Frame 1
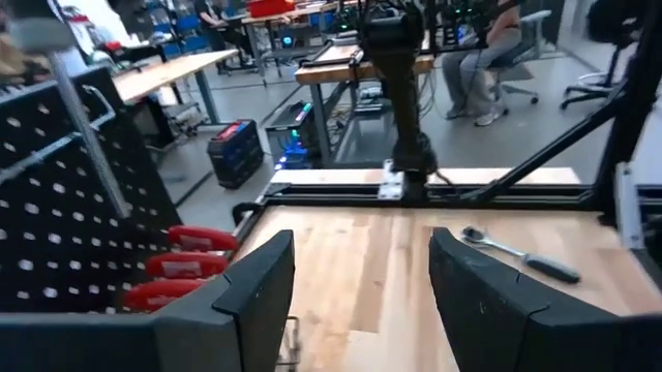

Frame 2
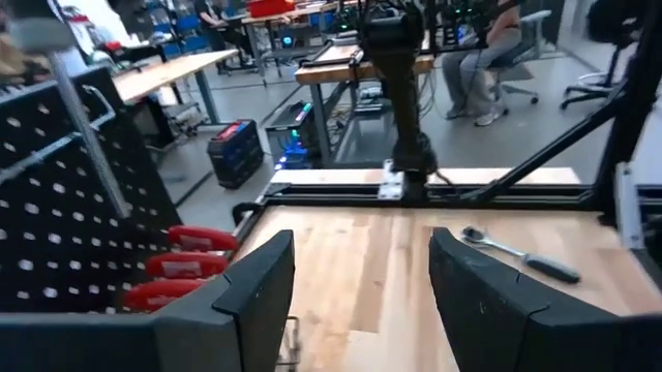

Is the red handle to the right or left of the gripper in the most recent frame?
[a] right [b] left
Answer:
[b]
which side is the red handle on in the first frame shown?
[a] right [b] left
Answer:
[b]
